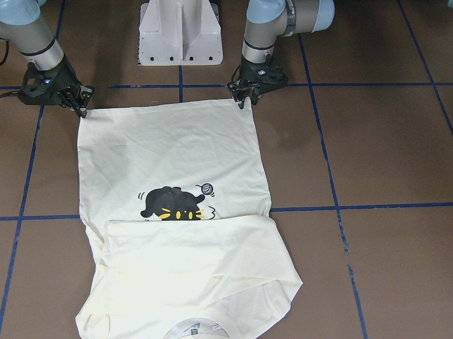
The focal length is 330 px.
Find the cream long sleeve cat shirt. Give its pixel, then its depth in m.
(186, 242), 0.799 m
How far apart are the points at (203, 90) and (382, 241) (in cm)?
64.0
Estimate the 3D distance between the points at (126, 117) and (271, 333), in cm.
66.3
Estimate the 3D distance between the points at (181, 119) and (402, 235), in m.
0.657
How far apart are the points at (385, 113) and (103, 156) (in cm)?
83.6
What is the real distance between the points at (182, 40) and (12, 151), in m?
0.570
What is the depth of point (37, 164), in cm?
87.4
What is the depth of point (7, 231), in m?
0.795
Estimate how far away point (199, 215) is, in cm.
83.4
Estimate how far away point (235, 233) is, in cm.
80.6
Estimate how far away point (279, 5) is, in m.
0.681
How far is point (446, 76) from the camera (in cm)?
106.8
